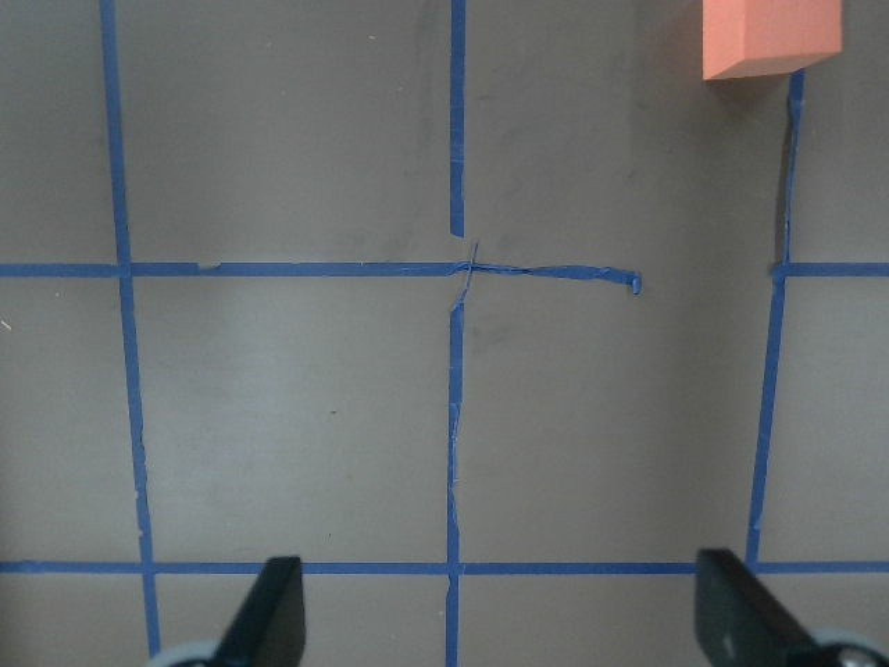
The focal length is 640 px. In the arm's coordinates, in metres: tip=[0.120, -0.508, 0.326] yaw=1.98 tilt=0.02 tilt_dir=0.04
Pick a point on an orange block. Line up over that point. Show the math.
Orange block: at (754, 38)
Spot straight below the gripper: (468, 360)
Gap right in the picture ≈ 0.176 m
Gap up in the picture ≈ 0.207 m
Picture right, in the arm's axes = (cos(yaw), sin(yaw)) = (cos(1.98), sin(1.98)) = (-0.398, 0.917)
Picture up, in the arm's axes = (-sin(yaw), cos(yaw)) = (-0.917, -0.398)
Move = gap right × picture right + gap up × picture up = 0.176 × (-0.398, 0.917) + 0.207 × (-0.917, -0.398) = (-0.260, 0.079) m
New position = tip + move = (0.120, -0.508) + (-0.260, 0.079) = (-0.140, -0.429) m
Distance to move = √((-0.260)² + 0.079²) = 0.272 m
Lined up before the move (within 0.02 m)? 0.272 ≥ 0.02, so no
